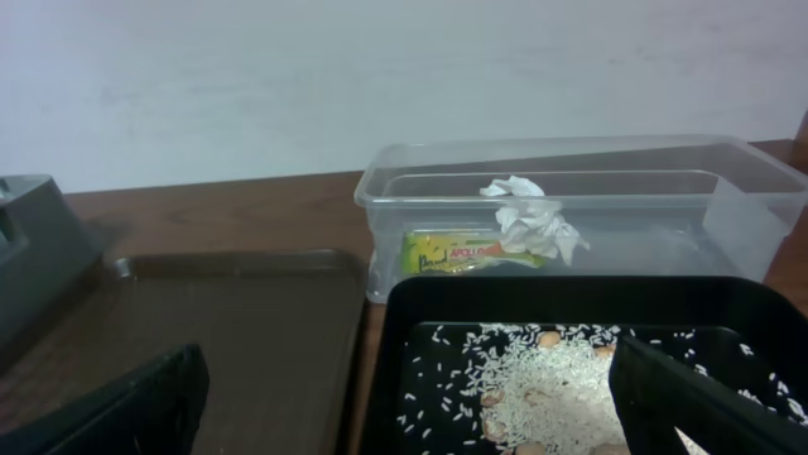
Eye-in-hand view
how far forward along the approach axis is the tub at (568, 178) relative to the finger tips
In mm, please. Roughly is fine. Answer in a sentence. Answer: In the pointing direction, the distance still to close between the jaws and the tub at (568, 178) is 293 mm.
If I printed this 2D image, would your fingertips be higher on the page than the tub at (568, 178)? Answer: No.
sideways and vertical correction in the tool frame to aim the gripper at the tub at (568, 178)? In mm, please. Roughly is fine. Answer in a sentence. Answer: The alignment correction needed for the tub at (568, 178) in the gripper's own frame is 154 mm right and 47 mm down.
